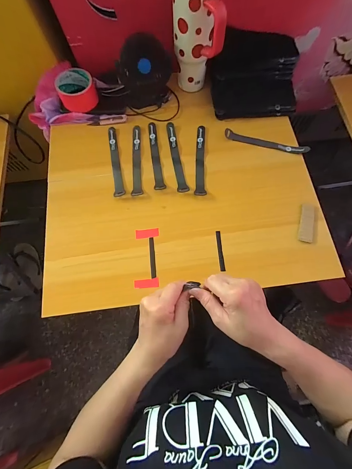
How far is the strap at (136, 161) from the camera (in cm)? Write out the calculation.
Edges: (137, 125), (136, 195)
True span ~ 16.5 cm
Span in the image = sqrt((137 - 136)**2 + (195 - 125)**2) = 70 px
Focal length ~ 230 px
Depth = focal length * true span / span in the image = 230 * 16.5 / 70 = 54.2 cm
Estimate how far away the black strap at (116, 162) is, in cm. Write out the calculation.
Edges: (113, 127), (119, 196)
True span ~ 16.4 cm
Span in the image = sqrt((119 - 113)**2 + (196 - 127)**2) = 69 px
Depth = focal length * true span / span in the image = 230 * 16.4 / 69 = 54.7 cm
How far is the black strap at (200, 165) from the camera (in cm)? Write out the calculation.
Edges: (200, 125), (200, 195)
True span ~ 16.3 cm
Span in the image = 195 - 125 = 70 px
Depth = focal length * true span / span in the image = 230 * 16.3 / 70 = 53.6 cm
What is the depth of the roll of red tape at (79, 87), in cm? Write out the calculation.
Edges: (76, 67), (76, 112)
True span ~ 10.9 cm
Span in the image = 112 - 67 = 45 px
Depth = focal length * true span / span in the image = 230 * 10.9 / 45 = 55.7 cm
